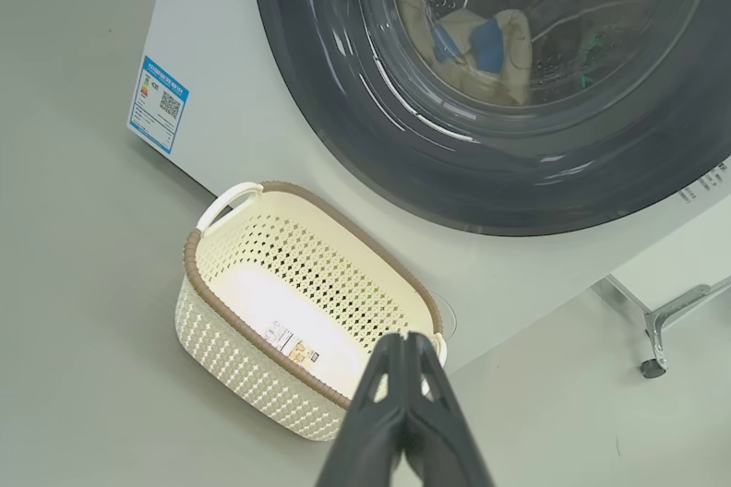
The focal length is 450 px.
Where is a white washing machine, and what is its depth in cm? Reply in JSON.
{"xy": [511, 103], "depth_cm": 51.2}
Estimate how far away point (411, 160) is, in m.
0.46
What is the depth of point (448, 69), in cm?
53.0
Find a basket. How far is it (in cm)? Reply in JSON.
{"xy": [298, 290], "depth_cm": 62.1}
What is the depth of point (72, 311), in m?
0.45
